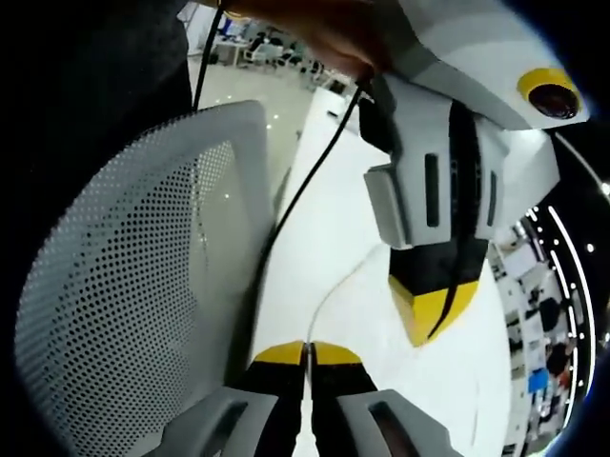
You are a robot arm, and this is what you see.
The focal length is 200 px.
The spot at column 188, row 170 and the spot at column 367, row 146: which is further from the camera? spot at column 367, row 146
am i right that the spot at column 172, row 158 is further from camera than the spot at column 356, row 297 nope
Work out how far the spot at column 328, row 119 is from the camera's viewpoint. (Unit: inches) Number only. 26.2
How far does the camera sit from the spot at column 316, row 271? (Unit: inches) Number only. 10.3
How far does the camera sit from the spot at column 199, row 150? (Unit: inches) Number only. 4.9
